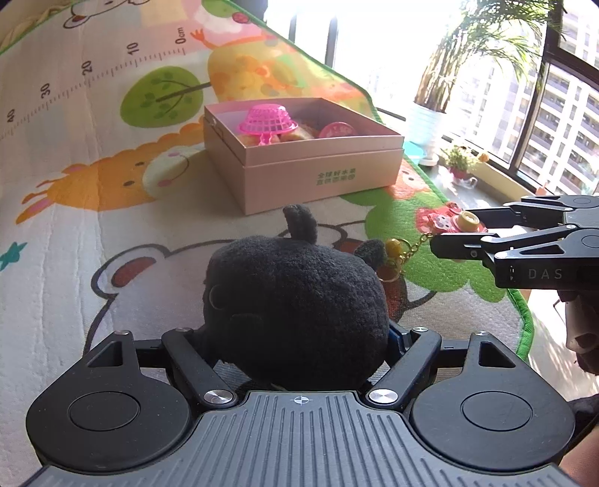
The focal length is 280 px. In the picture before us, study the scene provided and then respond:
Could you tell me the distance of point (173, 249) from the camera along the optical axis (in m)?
0.221

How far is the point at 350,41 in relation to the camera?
2.170m

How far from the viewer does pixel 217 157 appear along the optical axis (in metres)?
0.315

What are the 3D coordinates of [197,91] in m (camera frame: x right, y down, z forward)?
(-0.194, -0.294, 0.446)

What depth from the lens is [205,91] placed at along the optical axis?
45.2cm

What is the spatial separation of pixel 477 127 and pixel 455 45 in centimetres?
64.5

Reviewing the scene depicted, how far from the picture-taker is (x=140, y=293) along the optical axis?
0.604 feet

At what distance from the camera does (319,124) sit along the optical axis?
1.397 ft

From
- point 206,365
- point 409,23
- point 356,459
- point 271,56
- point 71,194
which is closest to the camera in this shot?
point 356,459

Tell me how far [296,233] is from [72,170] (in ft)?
1.470

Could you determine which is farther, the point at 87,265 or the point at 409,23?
the point at 409,23

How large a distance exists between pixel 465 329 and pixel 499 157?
2.058 metres

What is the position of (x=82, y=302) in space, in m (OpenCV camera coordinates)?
(-0.166, 0.042, 0.164)

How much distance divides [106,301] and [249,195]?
153mm

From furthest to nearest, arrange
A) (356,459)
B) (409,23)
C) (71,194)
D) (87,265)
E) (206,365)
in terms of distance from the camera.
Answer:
(409,23)
(71,194)
(87,265)
(206,365)
(356,459)

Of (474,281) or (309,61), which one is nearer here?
(474,281)

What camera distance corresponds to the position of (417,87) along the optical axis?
5.090ft

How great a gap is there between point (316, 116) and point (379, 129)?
140 millimetres

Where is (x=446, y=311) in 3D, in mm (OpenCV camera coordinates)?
(113, 49, 192)

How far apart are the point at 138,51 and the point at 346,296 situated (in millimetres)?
586

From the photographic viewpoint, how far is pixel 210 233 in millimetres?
241

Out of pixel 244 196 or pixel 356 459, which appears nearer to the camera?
pixel 356 459

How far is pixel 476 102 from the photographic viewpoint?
151.9 cm
